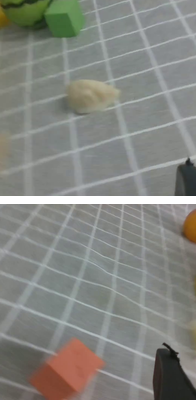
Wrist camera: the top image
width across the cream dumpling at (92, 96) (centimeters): 3.1
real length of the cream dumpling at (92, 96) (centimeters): 5.2
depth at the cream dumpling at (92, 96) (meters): 0.323
